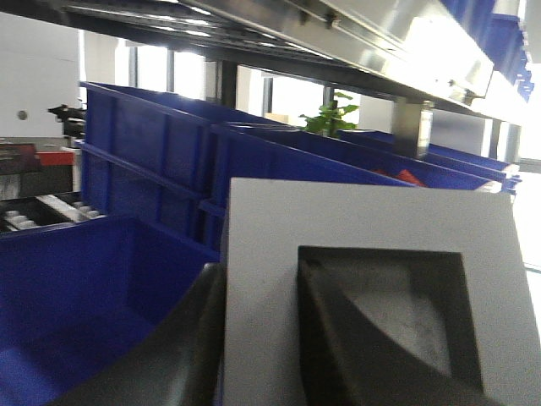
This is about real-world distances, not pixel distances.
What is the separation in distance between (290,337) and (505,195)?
0.076 meters

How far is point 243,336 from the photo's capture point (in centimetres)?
10.0

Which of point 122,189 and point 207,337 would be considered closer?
point 207,337

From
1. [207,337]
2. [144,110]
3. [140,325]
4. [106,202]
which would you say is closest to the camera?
[207,337]

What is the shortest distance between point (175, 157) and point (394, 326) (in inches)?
30.40

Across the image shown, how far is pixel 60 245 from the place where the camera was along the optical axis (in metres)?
0.593

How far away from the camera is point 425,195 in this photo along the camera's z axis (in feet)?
0.399

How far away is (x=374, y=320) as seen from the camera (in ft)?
0.376

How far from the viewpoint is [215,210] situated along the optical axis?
0.751 m

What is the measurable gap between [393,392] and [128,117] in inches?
37.00

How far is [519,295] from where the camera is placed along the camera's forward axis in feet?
0.370

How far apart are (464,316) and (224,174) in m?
0.681

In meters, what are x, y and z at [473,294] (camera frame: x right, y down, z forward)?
(0.057, 0.029, 0.111)

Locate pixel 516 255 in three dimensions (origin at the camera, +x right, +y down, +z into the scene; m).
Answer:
(0.072, 0.019, 0.117)

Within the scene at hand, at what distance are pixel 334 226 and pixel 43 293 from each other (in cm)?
58.7

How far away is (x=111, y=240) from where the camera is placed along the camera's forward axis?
0.670 metres

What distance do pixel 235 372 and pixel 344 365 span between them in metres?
0.039

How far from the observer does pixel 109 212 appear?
1.032 metres

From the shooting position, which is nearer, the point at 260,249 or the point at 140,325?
the point at 260,249

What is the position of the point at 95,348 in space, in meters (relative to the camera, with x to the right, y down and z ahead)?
(-0.226, 0.228, 0.593)

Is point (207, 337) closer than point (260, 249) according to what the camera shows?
Yes

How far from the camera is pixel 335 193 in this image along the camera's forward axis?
0.120 meters

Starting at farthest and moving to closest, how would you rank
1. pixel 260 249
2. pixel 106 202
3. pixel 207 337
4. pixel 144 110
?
pixel 106 202
pixel 144 110
pixel 260 249
pixel 207 337
